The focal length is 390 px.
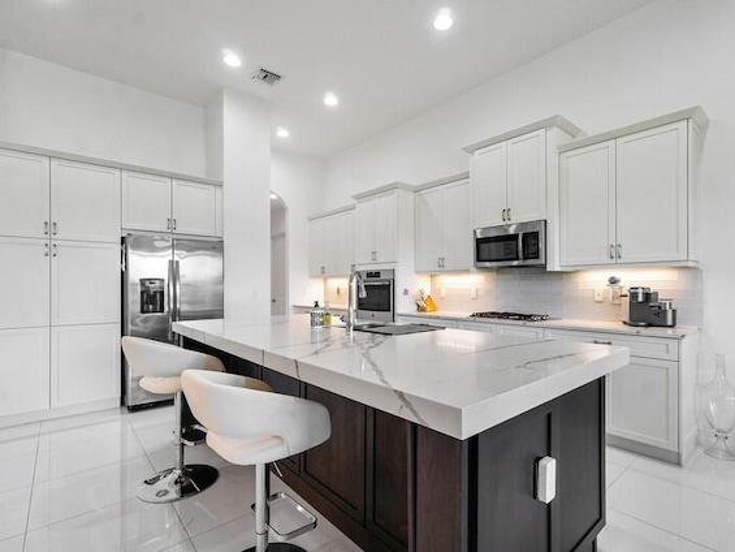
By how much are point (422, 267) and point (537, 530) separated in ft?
11.9

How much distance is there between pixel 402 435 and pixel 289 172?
5.61m

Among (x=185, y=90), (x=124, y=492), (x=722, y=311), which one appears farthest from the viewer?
(x=185, y=90)

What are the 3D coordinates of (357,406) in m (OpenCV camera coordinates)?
(-0.04, 0.56, 1.68)

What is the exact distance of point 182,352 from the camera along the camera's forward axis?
2222mm

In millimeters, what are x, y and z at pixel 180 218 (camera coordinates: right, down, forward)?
(-2022, -628, 4349)

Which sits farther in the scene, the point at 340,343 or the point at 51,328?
the point at 51,328

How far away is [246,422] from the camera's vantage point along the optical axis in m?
1.28

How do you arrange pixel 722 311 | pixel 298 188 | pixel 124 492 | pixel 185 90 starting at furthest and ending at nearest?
1. pixel 298 188
2. pixel 185 90
3. pixel 722 311
4. pixel 124 492

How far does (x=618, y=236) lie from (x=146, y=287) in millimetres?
4262

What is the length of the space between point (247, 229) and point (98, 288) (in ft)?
5.24

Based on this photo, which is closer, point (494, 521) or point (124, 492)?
point (494, 521)

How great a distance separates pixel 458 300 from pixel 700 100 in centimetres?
277

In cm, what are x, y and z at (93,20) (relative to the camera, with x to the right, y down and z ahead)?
(-234, -219, 347)

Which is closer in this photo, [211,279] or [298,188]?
[211,279]

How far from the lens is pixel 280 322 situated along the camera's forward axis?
2726mm

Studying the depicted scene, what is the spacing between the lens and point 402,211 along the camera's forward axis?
4712 mm

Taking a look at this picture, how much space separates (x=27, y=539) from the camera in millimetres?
1881

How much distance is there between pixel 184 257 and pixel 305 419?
3306 mm

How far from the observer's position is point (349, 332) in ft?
6.88

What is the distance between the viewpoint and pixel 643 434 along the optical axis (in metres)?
2.63

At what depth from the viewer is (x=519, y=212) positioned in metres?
3.51

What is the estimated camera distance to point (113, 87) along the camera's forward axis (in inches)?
176
